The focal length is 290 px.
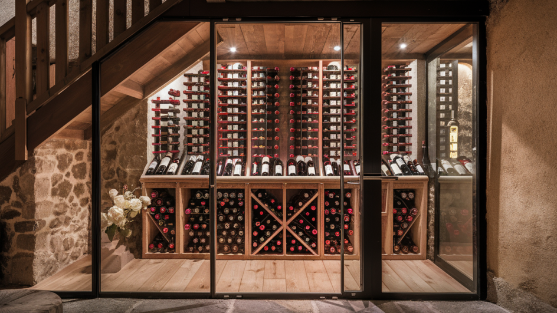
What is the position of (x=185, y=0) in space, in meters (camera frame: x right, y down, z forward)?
(-0.76, -1.29, 2.40)

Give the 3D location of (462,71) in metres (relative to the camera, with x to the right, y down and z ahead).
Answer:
(1.66, -0.77, 2.55)

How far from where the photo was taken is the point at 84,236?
11.0 feet

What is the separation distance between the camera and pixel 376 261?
2.38 m

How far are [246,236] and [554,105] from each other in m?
2.88

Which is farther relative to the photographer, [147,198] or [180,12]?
[147,198]

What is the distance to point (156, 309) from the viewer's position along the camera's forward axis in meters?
2.25

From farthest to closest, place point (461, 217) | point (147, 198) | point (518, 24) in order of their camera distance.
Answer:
point (147, 198) > point (461, 217) > point (518, 24)

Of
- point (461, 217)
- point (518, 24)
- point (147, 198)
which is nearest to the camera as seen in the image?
point (518, 24)

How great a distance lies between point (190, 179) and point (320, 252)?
1.68 meters

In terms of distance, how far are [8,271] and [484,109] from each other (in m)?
4.39

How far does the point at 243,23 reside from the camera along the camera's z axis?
244 centimetres

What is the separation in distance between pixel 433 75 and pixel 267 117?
192 cm

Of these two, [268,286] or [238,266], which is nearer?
[268,286]

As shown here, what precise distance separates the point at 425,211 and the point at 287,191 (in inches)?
61.7

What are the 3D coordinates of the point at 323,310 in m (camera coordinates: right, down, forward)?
(0.34, 1.17, 2.21)

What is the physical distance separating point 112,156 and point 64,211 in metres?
0.75

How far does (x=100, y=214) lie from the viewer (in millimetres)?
2504

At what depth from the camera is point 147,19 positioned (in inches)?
93.9

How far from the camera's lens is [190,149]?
356 cm

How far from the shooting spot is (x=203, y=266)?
10.3 ft

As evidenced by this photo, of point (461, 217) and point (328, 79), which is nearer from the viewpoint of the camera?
point (461, 217)

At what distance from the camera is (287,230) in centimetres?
338
